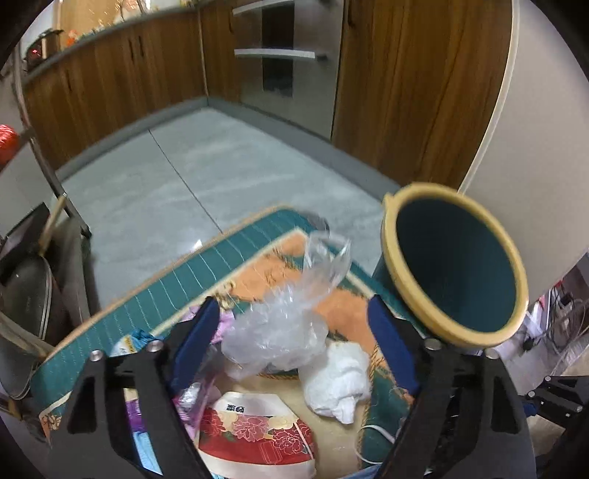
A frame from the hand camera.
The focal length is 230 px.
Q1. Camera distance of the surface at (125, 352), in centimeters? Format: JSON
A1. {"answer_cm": 14.0}

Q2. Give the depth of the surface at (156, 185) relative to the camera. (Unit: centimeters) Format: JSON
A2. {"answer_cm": 72.2}

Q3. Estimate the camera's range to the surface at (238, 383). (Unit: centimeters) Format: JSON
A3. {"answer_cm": 17.1}

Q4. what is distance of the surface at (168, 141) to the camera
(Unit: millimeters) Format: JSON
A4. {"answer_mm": 963}

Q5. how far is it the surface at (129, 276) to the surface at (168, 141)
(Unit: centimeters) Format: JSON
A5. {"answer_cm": 80.1}

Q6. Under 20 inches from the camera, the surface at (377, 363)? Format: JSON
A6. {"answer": true}

